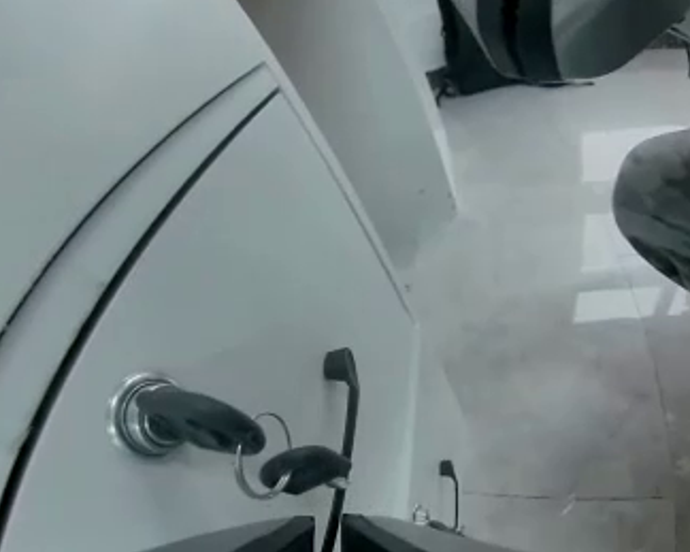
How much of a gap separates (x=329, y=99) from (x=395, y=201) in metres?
0.279

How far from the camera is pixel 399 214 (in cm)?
82.1

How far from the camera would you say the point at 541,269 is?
0.570 meters

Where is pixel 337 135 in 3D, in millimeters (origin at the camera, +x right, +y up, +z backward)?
(-15, 311, -711)

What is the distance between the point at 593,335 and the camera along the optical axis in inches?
17.10

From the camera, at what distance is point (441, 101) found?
141.9cm

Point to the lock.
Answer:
[169,420]

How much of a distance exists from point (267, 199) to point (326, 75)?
0.595 m

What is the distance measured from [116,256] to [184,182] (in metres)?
0.035

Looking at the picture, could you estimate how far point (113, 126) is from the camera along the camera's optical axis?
84 mm

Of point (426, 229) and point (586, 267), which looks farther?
point (426, 229)

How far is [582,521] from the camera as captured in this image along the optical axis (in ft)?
0.886

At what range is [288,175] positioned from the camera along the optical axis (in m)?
0.167

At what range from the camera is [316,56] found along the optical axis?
596 mm

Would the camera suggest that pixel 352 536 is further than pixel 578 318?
No

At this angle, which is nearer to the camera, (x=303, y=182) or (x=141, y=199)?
(x=141, y=199)

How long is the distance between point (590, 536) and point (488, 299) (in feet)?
1.377

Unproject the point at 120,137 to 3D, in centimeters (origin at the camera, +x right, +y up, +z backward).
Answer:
(-6.6, 4.5, -8.6)
